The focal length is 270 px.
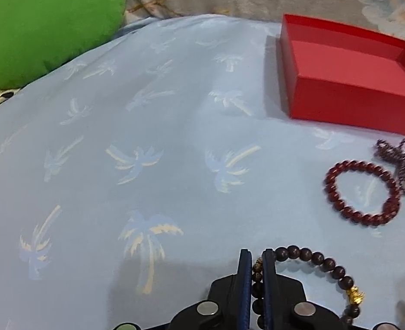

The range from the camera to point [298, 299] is 3.1 inches.
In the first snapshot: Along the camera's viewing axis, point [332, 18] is 18.6 inches out.
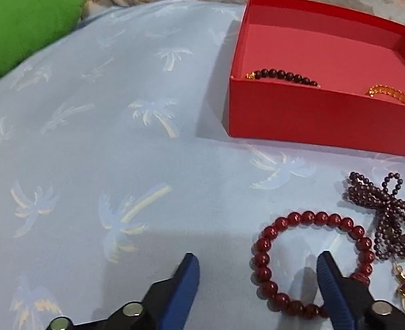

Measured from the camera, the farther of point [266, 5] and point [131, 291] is point [266, 5].
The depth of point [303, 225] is 5.2 inches.
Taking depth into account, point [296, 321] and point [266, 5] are 14.0 inches apart.
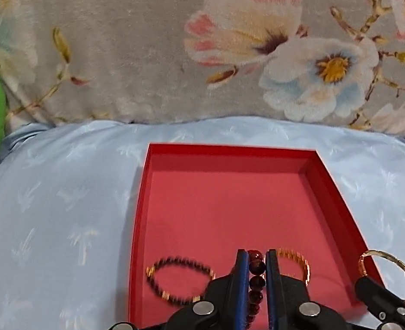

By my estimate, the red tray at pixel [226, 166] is 14.9 inches from the camera.
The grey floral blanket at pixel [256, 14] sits 13.9 inches from the camera.
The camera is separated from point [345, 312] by 8.7 inches.
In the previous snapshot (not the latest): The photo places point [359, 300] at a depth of 2.7 inches.
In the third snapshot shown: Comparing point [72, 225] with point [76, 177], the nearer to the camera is point [72, 225].
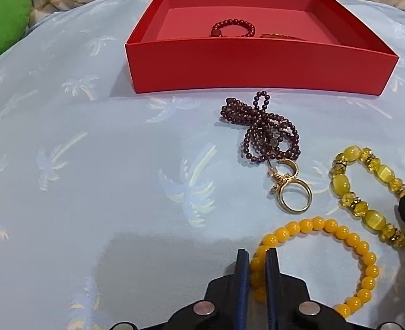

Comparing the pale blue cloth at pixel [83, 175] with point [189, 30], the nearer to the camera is the pale blue cloth at pixel [83, 175].
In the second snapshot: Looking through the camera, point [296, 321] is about 4.0 inches away.
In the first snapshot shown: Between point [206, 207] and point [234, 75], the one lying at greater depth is point [234, 75].
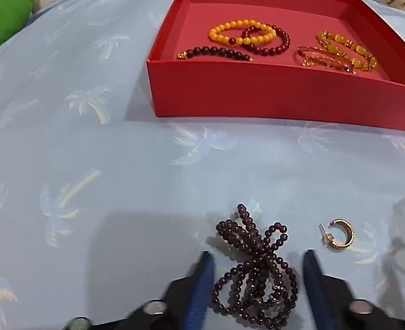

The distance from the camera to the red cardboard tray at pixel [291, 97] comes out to 6.6 inches.
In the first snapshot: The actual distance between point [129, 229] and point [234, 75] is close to 8.4 inches.
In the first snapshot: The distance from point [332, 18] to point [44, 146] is 22.8 inches.
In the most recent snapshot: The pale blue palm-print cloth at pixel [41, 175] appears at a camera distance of 6.3 inches.
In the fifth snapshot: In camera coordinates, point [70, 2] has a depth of 13.9 inches.
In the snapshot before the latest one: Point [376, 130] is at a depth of 7.1 inches.
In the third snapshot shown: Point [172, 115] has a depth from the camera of 19.8 inches.
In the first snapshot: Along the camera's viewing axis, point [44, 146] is 9.3 inches out.
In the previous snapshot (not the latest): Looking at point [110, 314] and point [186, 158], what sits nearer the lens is point [110, 314].
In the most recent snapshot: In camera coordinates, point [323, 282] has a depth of 3.3 inches.
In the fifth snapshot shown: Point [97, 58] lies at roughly 9.4 inches from the camera.
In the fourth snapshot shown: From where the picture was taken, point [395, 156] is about 6.4 inches away.
